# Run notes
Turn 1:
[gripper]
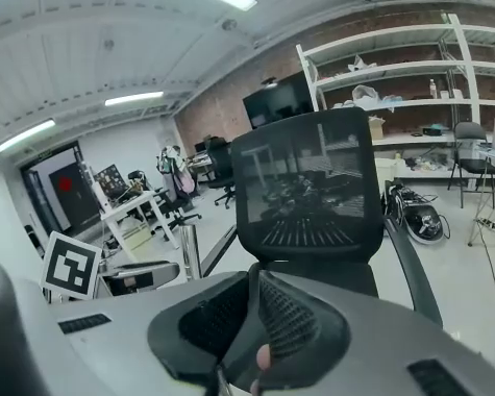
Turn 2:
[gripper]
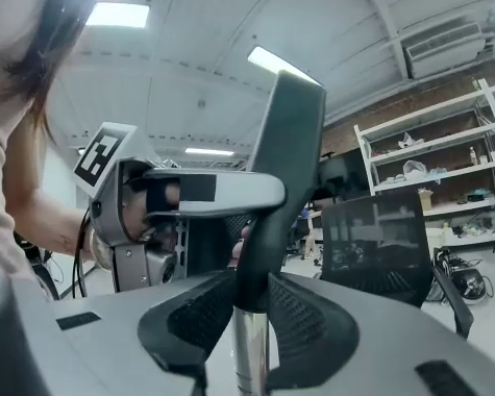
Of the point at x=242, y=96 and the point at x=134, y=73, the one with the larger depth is the point at x=242, y=96.
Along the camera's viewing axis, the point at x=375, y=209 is 0.65 meters out.
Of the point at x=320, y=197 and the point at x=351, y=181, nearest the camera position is the point at x=351, y=181.
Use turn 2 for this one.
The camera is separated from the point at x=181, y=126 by 3.14 meters.
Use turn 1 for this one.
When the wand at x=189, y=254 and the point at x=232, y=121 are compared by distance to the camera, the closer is the wand at x=189, y=254.
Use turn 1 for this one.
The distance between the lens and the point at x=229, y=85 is 3.26 meters.
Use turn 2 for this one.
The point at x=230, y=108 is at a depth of 2.86 meters.
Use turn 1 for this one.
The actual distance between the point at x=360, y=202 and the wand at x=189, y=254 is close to 0.47 meters.
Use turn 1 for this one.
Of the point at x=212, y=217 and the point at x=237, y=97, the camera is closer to the point at x=212, y=217.
